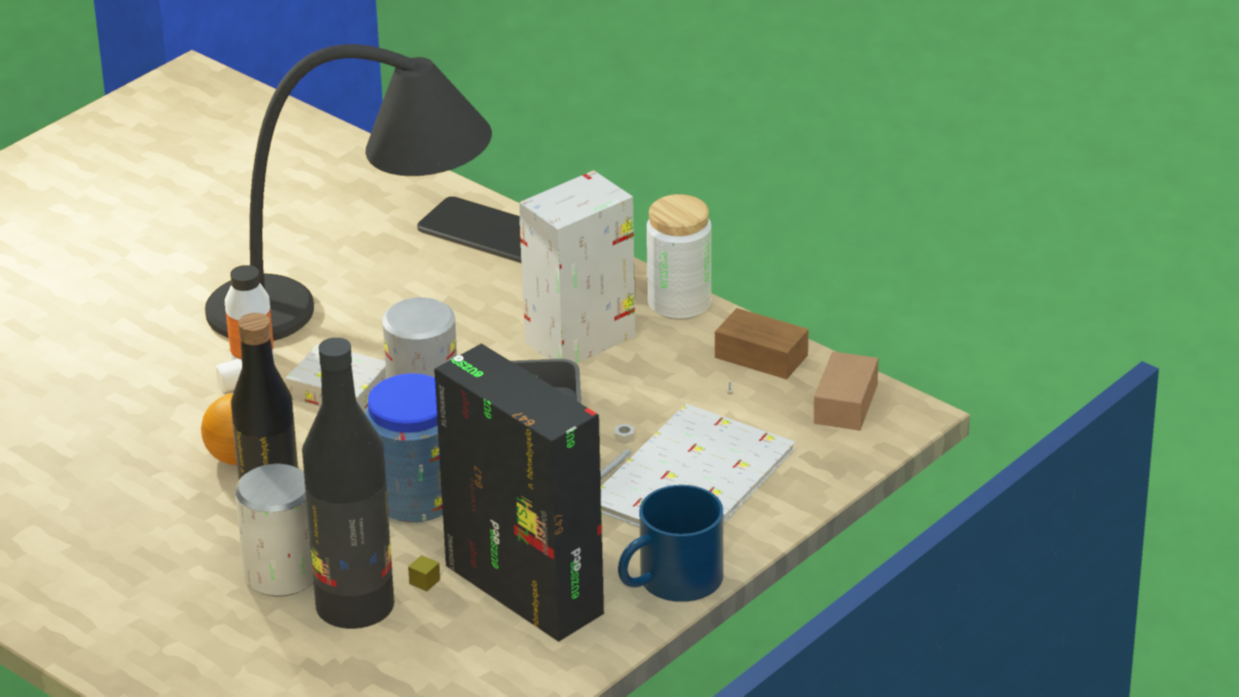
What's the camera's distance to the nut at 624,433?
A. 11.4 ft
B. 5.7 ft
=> A
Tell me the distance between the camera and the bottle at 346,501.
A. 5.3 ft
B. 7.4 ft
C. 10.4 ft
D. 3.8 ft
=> C
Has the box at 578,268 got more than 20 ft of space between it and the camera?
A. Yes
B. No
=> B
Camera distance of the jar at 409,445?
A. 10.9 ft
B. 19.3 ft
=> A
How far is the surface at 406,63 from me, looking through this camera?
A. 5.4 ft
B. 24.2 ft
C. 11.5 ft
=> C
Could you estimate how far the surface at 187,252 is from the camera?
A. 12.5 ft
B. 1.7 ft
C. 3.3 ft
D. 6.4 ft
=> A
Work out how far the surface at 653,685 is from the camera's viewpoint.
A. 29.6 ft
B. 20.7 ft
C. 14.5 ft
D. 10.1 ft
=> C
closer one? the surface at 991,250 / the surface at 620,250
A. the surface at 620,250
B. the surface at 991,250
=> A
